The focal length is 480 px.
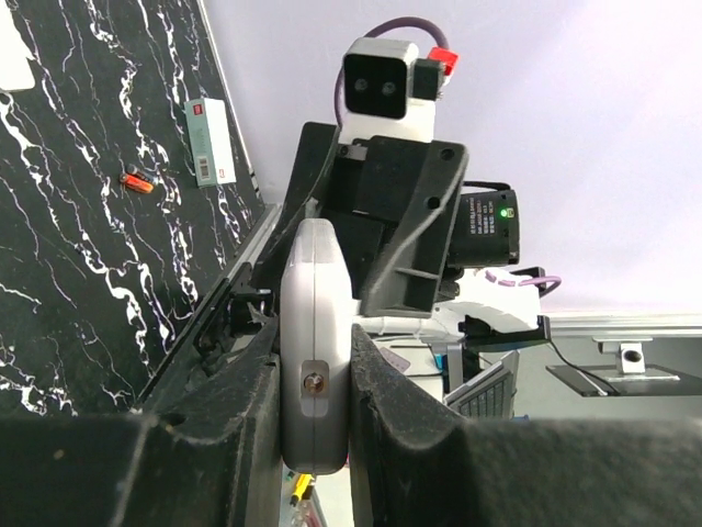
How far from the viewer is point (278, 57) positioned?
29.85 inches

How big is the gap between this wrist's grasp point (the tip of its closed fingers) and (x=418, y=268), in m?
0.127

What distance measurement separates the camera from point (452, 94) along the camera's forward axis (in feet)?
2.453

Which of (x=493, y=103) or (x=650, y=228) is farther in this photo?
(x=650, y=228)

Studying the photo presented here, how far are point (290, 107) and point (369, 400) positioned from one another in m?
0.778

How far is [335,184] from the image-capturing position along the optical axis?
0.299 m

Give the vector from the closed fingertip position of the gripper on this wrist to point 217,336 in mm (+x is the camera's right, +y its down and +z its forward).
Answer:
(-175, 82, 502)

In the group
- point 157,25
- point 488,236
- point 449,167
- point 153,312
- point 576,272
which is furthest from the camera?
point 576,272

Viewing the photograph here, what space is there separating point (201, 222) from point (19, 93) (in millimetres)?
290

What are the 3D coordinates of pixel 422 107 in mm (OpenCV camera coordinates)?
(45, -98, 301)

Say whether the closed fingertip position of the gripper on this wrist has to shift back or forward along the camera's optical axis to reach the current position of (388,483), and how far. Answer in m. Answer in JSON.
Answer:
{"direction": "back", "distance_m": 0.080}

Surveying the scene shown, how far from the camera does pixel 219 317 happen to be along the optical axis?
66.1cm

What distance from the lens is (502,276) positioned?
529 millimetres

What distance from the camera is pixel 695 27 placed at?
2.137ft

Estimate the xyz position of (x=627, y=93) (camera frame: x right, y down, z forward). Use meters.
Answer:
(0.401, -0.246, 0.709)

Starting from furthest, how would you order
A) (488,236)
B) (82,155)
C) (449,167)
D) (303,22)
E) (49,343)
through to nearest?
(303,22)
(82,155)
(49,343)
(488,236)
(449,167)

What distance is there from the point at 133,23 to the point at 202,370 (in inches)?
16.75

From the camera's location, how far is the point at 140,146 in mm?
521

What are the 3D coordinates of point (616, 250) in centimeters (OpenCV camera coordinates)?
(46.6, -2.2, 85.6)

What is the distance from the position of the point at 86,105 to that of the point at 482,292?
43.5cm

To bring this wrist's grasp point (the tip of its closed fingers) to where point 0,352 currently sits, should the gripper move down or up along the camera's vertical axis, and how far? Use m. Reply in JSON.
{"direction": "down", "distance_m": 0.049}

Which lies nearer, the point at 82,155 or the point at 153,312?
the point at 82,155

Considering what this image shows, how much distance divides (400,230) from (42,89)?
0.356 m

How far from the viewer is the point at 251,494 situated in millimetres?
80

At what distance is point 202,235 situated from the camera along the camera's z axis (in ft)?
2.093

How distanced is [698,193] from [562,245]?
0.210 meters

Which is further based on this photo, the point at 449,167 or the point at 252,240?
the point at 252,240
